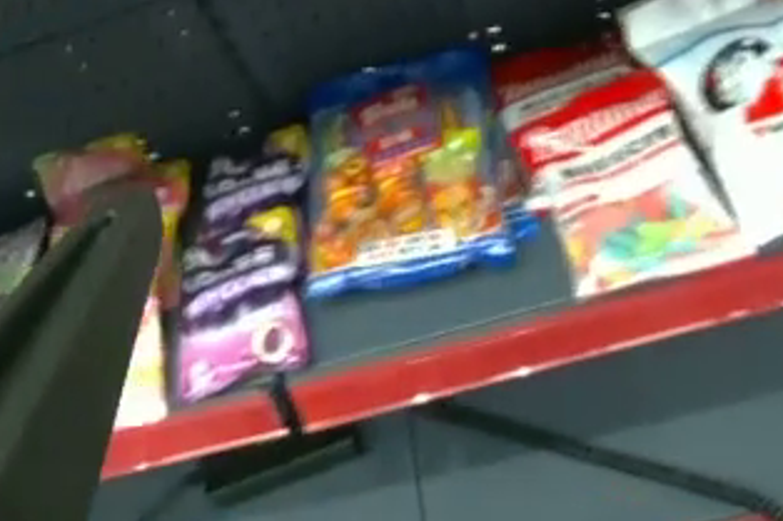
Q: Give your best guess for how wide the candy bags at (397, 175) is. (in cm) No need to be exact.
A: 17 cm
